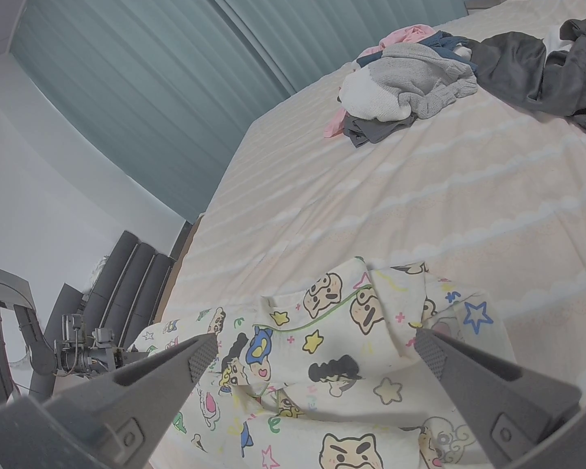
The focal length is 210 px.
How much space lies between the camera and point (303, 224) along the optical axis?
33.0cm

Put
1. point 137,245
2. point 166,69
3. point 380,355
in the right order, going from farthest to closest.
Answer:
point 137,245
point 166,69
point 380,355

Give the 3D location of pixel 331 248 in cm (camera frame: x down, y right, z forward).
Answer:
(1.8, 4.9, 26.7)

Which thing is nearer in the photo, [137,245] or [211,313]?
[211,313]

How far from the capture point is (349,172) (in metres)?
0.333

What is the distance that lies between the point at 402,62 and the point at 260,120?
95.3 cm

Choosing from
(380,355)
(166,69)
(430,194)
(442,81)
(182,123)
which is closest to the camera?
(380,355)

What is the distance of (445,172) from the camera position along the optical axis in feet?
0.713

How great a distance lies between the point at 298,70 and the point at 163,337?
147.2cm

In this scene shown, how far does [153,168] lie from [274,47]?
1435mm

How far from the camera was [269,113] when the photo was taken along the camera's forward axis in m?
1.080

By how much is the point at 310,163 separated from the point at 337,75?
0.714m

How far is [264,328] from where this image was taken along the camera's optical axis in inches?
8.27

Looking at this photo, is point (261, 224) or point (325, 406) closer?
point (325, 406)

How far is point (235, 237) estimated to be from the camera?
451mm

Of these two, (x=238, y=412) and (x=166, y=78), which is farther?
(x=166, y=78)

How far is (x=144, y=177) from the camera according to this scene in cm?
173.7

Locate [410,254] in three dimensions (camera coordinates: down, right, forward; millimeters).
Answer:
(21, 120, 196)

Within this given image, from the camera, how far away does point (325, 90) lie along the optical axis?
0.743 metres

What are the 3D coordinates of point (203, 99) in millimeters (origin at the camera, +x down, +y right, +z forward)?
(-947, -653, 1288)

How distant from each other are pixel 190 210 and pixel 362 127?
214.8 cm

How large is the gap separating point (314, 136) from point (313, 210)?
277mm

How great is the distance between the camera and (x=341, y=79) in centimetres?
72.4
